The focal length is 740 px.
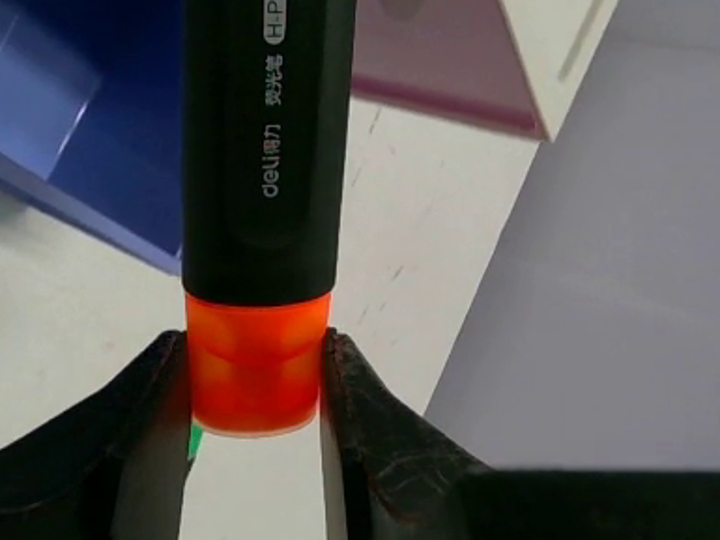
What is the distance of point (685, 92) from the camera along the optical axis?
2.290 feet

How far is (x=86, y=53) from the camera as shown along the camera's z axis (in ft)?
0.801

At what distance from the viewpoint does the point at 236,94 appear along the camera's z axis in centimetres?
10.5

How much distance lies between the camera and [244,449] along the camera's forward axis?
0.419 meters

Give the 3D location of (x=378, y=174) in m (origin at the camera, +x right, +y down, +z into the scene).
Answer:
(0.010, -0.058, 0.451)

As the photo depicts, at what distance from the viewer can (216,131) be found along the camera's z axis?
0.108 meters

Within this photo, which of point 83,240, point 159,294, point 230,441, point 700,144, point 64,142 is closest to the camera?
point 64,142

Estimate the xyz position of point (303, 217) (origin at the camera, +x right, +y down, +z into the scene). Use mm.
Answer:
(-9, -8, 117)

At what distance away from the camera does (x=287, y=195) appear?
0.374ft

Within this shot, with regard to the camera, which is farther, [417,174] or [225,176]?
[417,174]

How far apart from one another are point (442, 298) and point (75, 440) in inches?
20.71

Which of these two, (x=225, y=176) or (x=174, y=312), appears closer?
(x=225, y=176)

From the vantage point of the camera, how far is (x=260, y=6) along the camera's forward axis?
0.328ft

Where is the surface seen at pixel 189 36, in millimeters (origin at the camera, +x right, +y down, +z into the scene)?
(-25, -34, 104)

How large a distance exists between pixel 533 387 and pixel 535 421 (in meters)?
0.029

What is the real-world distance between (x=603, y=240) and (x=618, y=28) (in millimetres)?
204

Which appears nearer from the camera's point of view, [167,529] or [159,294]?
[167,529]

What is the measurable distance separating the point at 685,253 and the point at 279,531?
1.362ft

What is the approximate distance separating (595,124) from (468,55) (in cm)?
59.9

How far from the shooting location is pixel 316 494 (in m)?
0.521

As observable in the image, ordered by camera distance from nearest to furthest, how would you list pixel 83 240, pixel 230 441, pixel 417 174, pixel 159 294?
pixel 83 240 < pixel 159 294 < pixel 230 441 < pixel 417 174

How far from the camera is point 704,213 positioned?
2.165 ft

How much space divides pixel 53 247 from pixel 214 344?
0.160 m
